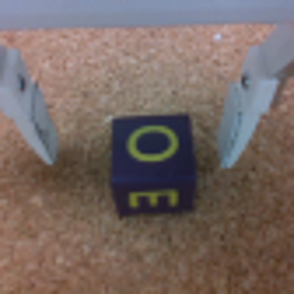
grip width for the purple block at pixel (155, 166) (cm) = 3
